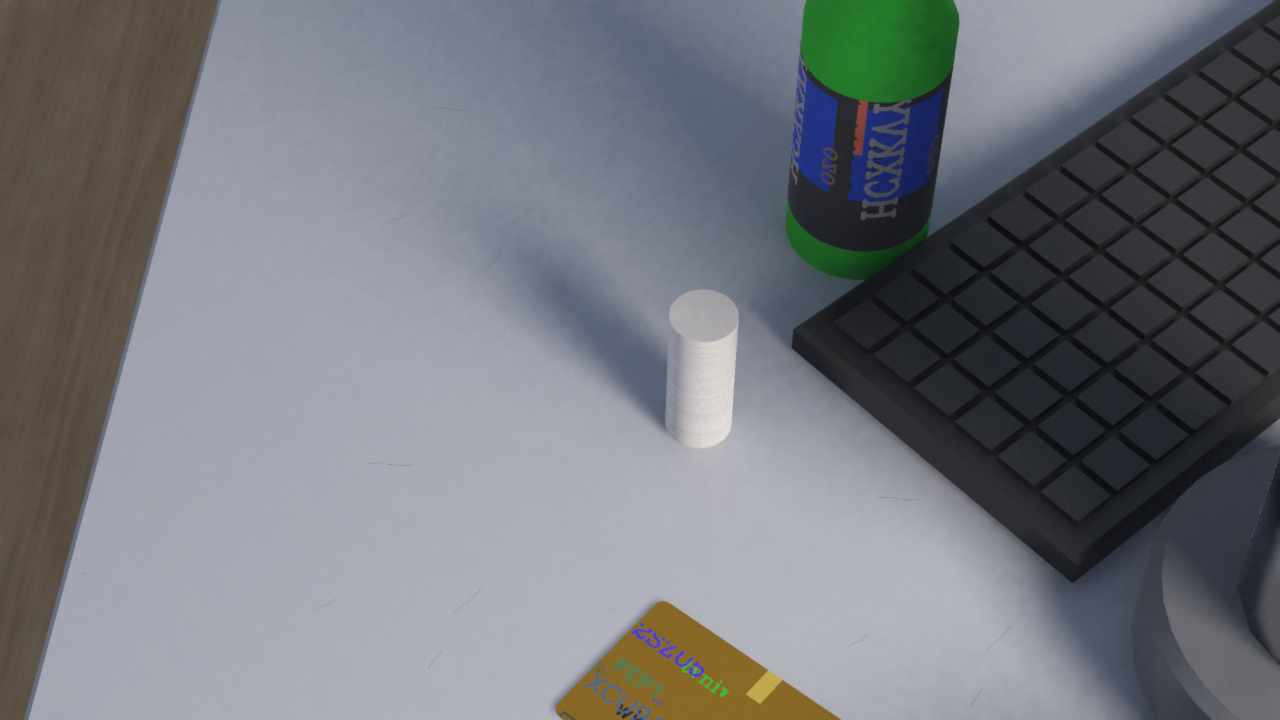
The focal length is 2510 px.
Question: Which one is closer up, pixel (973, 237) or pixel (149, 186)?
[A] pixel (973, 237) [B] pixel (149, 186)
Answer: [A] pixel (973, 237)

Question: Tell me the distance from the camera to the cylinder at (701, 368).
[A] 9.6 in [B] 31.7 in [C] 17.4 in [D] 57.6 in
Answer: [B] 31.7 in

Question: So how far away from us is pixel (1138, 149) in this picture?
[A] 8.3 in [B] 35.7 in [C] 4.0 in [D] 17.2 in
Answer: [B] 35.7 in

